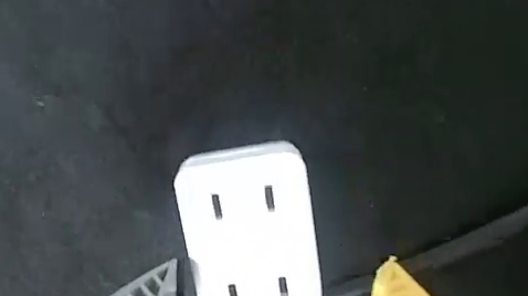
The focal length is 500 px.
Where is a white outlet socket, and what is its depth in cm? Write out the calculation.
Pixel: (249, 254)
Edge pixels: (192, 271), (317, 249)
Size in pixels = sqrt((317 - 192)^2 + (271 - 249)^2) = 127 px
Actual size ≈ 2.9 cm
Depth = focal length * actual size / size in pixels = 500 * 2.9 / 127 = 11.4 cm
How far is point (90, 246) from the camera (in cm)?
13.9
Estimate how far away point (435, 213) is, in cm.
13.0
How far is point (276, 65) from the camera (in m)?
0.122
